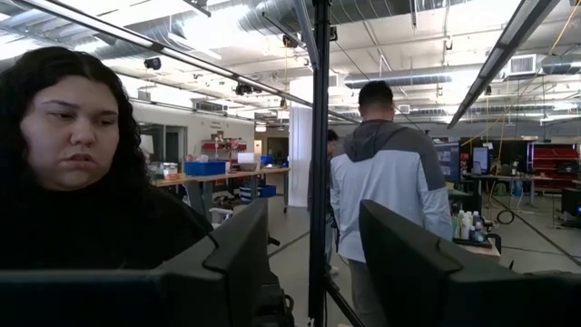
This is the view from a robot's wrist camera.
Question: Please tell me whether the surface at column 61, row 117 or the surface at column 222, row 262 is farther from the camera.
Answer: The surface at column 61, row 117

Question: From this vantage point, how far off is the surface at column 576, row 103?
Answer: 15.6 ft

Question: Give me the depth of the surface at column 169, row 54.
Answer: 9.6 ft

